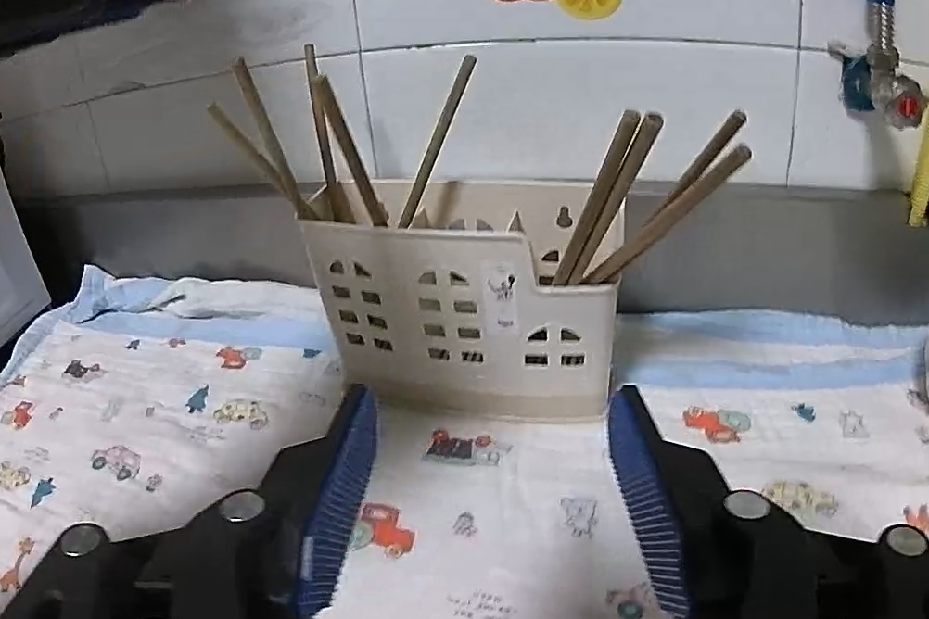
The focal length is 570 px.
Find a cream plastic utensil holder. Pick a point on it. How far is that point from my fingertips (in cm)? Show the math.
Where the fingertips would meet: pixel (492, 412), depth ≈ 12.9 cm
Cream plastic utensil holder: pixel (445, 313), depth ≈ 33.5 cm
Ahead = object depth - fingertip depth = 33.5 - 12.9 = 20.6 cm
Right of the fingertips ≈ -2.6 cm
Down from the fingertips ≈ -0.2 cm
Total distance = sqrt(ahead^2 + right^2 + down^2) = sqrt(20.6^2 + (-2.6)^2 + (-0.2)^2) = 20.8 cm
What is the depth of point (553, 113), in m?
0.411
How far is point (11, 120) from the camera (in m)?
0.508
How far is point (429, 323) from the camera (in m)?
0.343
